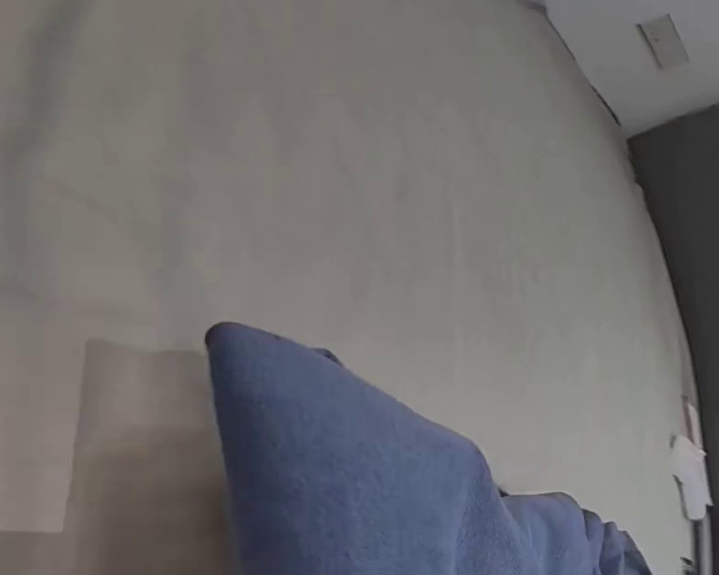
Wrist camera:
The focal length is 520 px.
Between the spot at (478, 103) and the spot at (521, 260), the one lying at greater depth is the spot at (478, 103).
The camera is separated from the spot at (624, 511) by 0.403 m.
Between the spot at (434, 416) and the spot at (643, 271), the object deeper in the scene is the spot at (643, 271).
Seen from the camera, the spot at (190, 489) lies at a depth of 0.138 m.
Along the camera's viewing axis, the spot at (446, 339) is 0.270 m out.
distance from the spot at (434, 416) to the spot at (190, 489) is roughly 0.129 m
